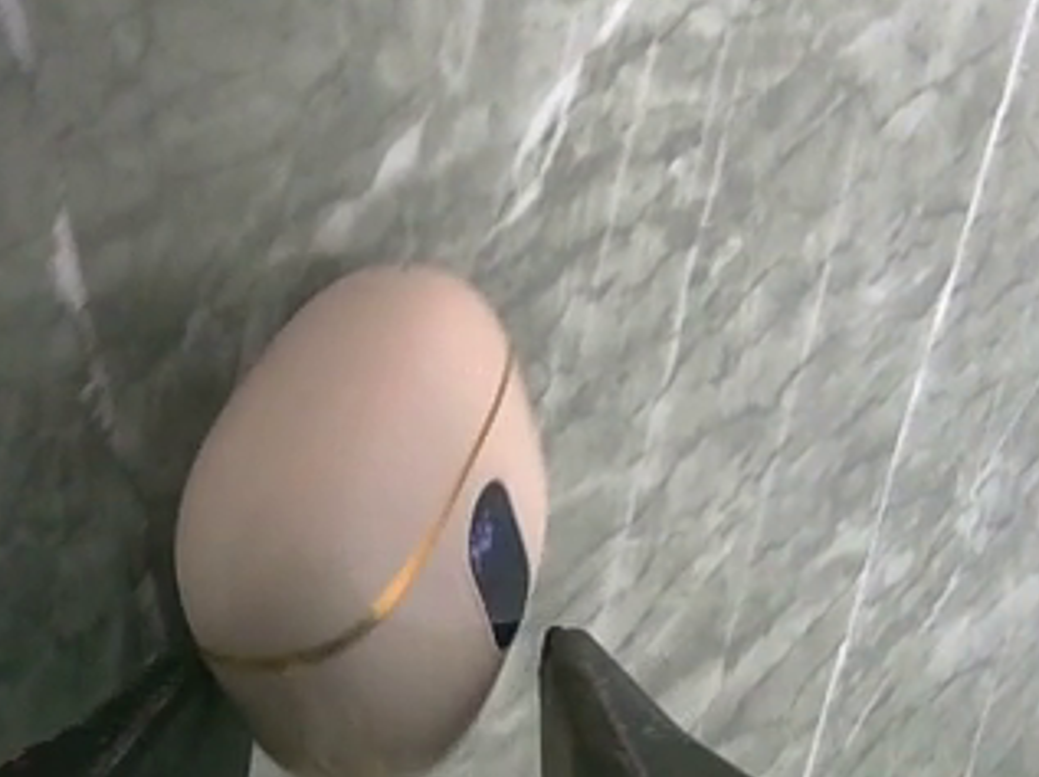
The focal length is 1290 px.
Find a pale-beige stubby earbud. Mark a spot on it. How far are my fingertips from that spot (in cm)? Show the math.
Where the fingertips would meet: pixel (390, 649), depth ≈ 14.9 cm
Pale-beige stubby earbud: pixel (349, 522), depth ≈ 11.7 cm
Forward = object depth - fingertip depth = 11.7 - 14.9 = -3.2 cm
Right of the fingertips ≈ -0.3 cm
Down from the fingertips ≈ -1.5 cm
Total distance = sqrt(forward^2 + right^2 + down^2) = sqrt((-3.2)^2 + (-0.3)^2 + (-1.5)^2) = 3.5 cm
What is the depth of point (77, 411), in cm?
13.1
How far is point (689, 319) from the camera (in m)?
0.189
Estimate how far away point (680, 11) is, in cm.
16.8
